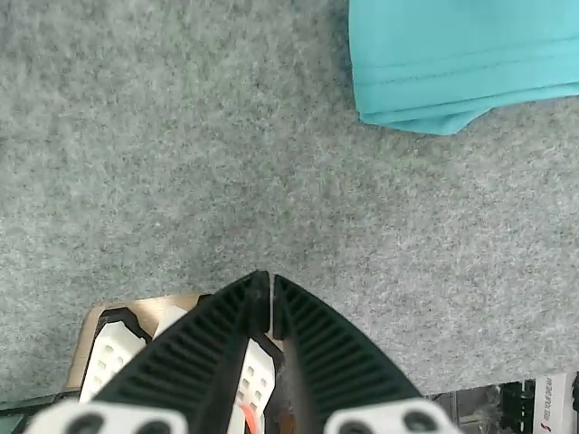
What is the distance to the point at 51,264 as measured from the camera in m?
0.218

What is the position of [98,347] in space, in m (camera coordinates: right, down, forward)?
(-0.106, 0.069, 0.217)

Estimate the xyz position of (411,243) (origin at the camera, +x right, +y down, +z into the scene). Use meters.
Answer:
(0.061, 0.014, 0.221)

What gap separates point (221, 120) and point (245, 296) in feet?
0.346

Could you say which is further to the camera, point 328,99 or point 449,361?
point 449,361

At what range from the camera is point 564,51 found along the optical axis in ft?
0.552

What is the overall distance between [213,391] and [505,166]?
0.187 m

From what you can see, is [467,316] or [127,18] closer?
[127,18]

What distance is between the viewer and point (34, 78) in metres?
0.187

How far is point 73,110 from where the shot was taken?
193mm

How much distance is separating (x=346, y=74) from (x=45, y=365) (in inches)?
9.21

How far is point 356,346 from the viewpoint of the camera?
0.323ft

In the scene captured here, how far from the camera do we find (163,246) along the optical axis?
21.7 centimetres

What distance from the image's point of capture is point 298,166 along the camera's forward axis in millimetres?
205

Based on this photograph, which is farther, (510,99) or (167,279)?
(167,279)

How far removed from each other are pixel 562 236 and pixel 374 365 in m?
0.185

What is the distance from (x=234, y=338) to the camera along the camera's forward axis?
0.104 m

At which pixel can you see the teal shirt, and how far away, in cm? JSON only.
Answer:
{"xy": [461, 54], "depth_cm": 16.7}
